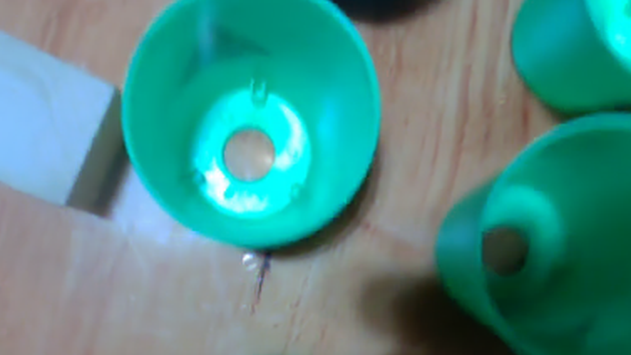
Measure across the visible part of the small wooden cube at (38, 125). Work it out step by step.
Physical size ~ 4.6 cm
Opposite edges: (13, 186), (65, 64)
Size in pixels = sqrt((65 - 13)**2 + (186 - 64)**2) = 133 px
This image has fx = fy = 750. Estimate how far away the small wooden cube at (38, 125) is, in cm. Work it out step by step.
Distance from the camera = focal length * physical size / size in pixels = 750 * 4.6 / 133 = 25.9 cm
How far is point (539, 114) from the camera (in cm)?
31.2
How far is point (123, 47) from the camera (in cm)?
31.4
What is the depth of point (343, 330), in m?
0.321
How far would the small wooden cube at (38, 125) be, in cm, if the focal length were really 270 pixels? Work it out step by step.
Distance from the camera = focal length * physical size / size in pixels = 270 * 4.6 / 133 = 9.3 cm
